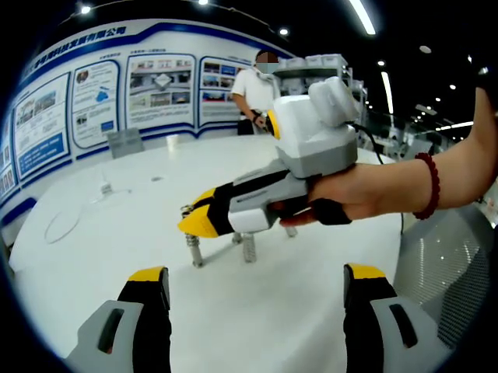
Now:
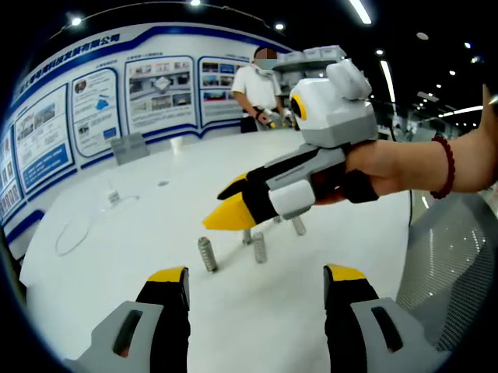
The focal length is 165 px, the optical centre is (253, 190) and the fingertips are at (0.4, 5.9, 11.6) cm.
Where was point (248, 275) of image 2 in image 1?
[236, 273]
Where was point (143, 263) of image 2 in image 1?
[130, 256]
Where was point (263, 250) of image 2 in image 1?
[252, 250]
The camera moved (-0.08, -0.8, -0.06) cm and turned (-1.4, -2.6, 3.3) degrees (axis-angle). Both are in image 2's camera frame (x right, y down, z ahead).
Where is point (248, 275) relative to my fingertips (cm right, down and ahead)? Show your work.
Same point in image 1: (236, 273)
Lens distortion: small
Without the rotation = (236, 273) rotated by (1.4, 2.6, -3.3) degrees = (248, 268)
Parallax in y = 268 − 275 = -7 px, too small to triangulate
Depth ≈ 19.3 cm
Right of the camera ≈ -0.6 cm
Down from the camera ≈ 11.0 cm
From the fingertips = (right, down, depth) − fingertips = (-0.6, 11.0, 19.3) − (0.4, 5.9, 11.6) = (-1.0, 5.1, 7.7) cm
If I closed now, would that point be between the fingertips? no
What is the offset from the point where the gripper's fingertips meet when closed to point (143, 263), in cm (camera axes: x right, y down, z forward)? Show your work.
Same point in image 1: (130, 256)
Lens distortion: too large to triangulate
Depth ≈ 20.0 cm
Right of the camera ≈ -17.3 cm
Down from the camera ≈ 11.5 cm
From the fingertips = (right, down, depth) − fingertips = (-17.3, 11.5, 20.0) − (0.4, 5.9, 11.6) = (-17.7, 5.6, 8.4) cm
If I closed now, would that point be between the fingertips? no
